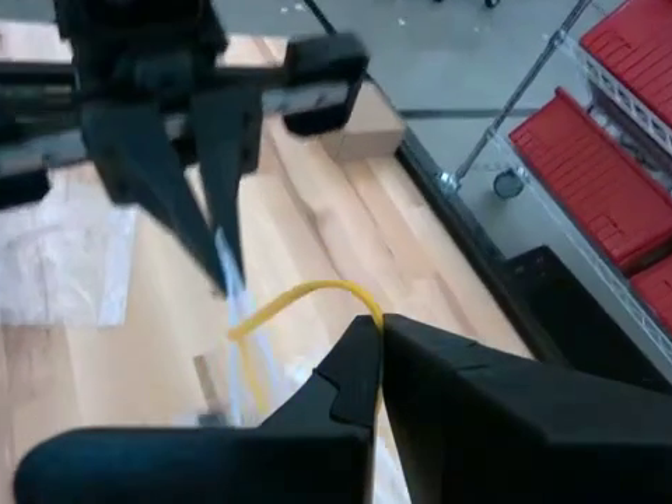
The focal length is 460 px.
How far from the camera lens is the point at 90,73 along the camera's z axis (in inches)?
7.04

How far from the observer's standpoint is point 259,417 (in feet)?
1.257

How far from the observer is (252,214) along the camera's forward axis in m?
0.516

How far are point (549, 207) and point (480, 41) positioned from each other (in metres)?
2.127

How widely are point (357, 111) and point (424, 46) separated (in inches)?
94.10

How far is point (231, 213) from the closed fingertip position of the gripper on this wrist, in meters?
0.090

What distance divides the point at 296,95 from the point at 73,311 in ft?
0.973

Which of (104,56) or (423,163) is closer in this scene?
(104,56)

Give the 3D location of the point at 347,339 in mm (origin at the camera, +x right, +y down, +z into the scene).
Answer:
(2, 17, 89)

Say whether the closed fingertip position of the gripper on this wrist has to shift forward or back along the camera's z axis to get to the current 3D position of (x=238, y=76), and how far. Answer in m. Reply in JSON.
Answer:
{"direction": "forward", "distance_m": 0.090}

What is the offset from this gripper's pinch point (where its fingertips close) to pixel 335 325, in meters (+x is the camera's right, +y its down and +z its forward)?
(-0.010, 0.056, 0.353)

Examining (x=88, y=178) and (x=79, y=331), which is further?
(x=88, y=178)

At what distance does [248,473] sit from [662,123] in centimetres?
136.6

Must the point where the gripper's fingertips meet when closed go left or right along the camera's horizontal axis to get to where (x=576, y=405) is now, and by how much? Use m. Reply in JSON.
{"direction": "right", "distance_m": 0.018}

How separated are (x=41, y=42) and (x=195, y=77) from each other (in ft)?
1.738

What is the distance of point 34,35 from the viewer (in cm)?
57.3

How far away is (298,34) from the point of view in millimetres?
2347

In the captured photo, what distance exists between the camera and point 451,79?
2.564 metres

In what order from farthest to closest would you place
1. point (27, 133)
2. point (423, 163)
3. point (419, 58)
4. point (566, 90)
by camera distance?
1. point (419, 58)
2. point (566, 90)
3. point (423, 163)
4. point (27, 133)

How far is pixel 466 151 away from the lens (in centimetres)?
214.6

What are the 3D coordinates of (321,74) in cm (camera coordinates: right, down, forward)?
(-0.7, -8.1, 20.8)

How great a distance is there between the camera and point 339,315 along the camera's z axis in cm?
47.1

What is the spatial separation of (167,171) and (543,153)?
1472 mm

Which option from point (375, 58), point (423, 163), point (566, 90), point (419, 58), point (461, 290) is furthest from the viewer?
point (419, 58)

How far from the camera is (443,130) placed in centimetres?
220.0

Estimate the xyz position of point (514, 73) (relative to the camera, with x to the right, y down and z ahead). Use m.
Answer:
(1.132, -1.132, 2.878)

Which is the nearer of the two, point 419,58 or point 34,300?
point 34,300
